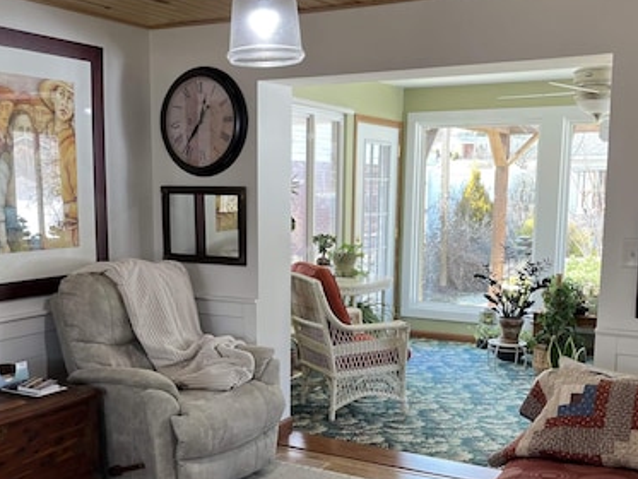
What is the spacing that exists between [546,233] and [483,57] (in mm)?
3794

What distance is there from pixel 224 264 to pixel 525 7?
2010mm

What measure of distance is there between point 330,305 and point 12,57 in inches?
93.8

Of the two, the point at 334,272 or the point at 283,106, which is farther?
the point at 334,272

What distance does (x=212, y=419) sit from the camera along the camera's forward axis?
3.52 meters

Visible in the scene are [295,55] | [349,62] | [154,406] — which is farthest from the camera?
[349,62]

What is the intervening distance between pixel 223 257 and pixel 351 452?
129 cm

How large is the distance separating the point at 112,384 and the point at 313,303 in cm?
171

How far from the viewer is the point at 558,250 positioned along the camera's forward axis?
286 inches

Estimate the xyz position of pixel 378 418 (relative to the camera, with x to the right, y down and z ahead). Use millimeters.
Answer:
(377, 1128, 5054)

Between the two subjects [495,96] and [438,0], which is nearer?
[438,0]

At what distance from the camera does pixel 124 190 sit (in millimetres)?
4519

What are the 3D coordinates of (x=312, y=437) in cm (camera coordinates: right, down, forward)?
(-4, 114, 460)

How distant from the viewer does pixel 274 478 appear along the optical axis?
12.9 feet

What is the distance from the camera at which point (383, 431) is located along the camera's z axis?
476 cm

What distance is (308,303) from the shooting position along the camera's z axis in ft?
16.7

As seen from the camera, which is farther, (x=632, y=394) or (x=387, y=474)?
(x=387, y=474)

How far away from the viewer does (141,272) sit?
4091 millimetres

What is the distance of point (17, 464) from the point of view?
3181 mm

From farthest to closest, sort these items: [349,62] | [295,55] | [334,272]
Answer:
[334,272], [349,62], [295,55]

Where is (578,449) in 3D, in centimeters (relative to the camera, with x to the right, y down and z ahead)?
(88, 71, 274)

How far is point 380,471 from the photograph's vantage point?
13.3 feet

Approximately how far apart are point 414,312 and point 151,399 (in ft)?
15.7
